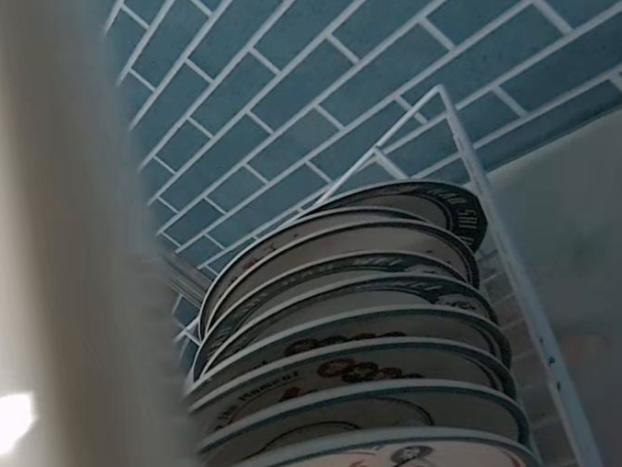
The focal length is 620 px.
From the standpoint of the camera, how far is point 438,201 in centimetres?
40.2

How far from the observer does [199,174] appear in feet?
2.572

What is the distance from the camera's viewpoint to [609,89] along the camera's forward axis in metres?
0.577

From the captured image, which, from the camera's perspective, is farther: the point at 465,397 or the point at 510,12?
the point at 510,12

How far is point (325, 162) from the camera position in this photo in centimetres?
70.8

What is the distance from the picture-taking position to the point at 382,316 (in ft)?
1.039

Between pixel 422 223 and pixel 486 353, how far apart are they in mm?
86

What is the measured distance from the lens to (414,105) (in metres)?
0.630

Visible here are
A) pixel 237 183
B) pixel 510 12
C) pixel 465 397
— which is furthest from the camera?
pixel 237 183

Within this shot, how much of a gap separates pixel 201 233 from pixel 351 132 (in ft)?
0.920

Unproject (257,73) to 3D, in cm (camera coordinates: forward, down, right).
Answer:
(64.7, -14.4, -5.6)

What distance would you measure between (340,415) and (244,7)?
1.375ft

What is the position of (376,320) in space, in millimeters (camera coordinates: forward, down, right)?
(316, 40, 28)

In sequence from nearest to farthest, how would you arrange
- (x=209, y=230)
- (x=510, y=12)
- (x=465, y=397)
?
(x=465, y=397), (x=510, y=12), (x=209, y=230)

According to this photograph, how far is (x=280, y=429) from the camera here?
0.893ft

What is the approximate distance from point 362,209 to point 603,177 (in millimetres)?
190

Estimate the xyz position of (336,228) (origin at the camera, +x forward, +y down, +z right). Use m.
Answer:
(0.388, -0.001, 0.011)

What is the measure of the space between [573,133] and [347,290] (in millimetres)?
285

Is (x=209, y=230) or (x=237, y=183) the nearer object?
(x=237, y=183)

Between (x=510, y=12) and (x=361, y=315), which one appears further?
(x=510, y=12)

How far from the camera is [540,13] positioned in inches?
21.48

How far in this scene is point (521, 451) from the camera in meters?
0.289

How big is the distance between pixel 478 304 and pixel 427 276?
27mm
